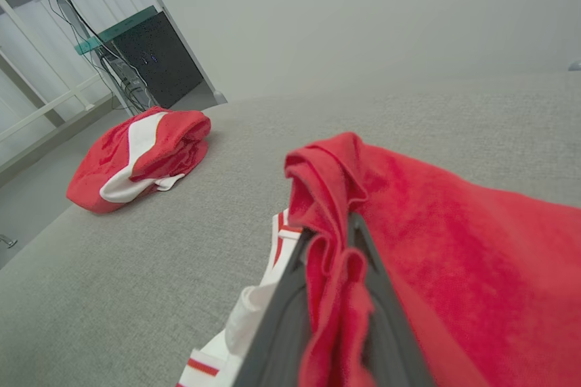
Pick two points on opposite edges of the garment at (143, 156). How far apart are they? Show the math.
Actual size ~ 18.3 cm
Edges: (67, 196), (209, 122)
Apparent size = sqrt((209 - 67)**2 + (196 - 122)**2) = 160 px
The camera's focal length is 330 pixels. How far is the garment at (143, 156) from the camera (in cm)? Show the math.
Depth = focal length * actual size / apparent size = 330 * 18.3 / 160 = 37.7 cm
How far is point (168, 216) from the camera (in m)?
0.308
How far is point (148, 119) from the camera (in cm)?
37.2
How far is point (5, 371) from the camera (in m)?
0.249
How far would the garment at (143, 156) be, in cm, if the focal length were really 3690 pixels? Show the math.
Depth = focal length * actual size / apparent size = 3690 * 18.3 / 160 = 422.0 cm
